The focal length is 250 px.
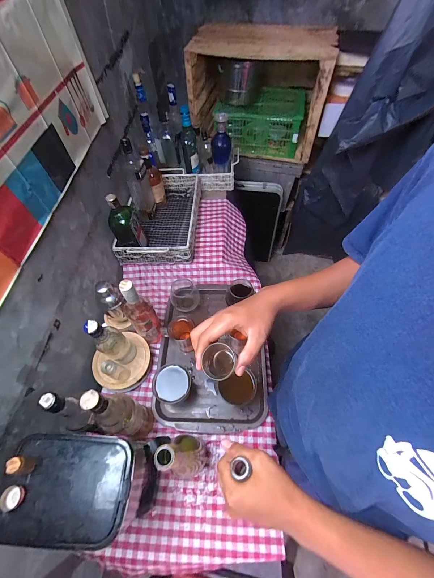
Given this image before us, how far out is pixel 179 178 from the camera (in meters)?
1.02

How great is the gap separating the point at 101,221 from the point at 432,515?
0.84 m

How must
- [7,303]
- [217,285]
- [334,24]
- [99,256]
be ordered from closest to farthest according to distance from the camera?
[7,303] < [99,256] < [217,285] < [334,24]

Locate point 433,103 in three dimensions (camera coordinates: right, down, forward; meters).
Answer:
(0.795, -0.681, 0.919)

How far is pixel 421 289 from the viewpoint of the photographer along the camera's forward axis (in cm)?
20.4

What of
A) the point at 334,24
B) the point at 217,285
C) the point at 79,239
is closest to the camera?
the point at 79,239

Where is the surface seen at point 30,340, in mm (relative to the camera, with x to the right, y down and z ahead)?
(-368, 102, 493)

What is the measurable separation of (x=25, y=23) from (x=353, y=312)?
748 millimetres

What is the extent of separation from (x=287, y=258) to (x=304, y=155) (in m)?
0.76

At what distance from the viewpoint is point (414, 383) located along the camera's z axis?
19.4cm

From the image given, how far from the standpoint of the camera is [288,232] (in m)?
1.68

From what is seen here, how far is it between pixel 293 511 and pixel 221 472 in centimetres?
9.6

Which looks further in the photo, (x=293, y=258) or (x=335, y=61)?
(x=293, y=258)

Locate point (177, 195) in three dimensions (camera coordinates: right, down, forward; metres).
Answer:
(-0.168, -0.393, 1.052)

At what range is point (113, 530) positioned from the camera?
1.164ft

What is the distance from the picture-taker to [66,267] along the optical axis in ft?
1.95

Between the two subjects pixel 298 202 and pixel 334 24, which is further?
pixel 298 202

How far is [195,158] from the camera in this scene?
99.5 cm

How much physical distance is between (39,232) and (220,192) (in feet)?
2.41

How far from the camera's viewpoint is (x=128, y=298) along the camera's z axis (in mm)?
561

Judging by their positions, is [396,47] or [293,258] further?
[293,258]

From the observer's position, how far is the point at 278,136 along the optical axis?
3.970 ft

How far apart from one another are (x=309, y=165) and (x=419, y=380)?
1307 millimetres
